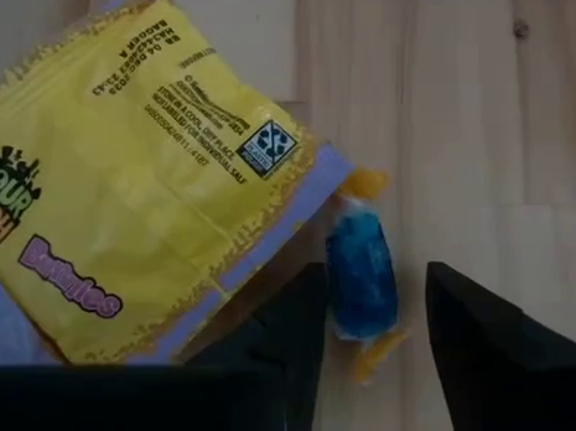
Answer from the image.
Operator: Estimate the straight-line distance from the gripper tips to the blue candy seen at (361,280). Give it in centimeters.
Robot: 0.6
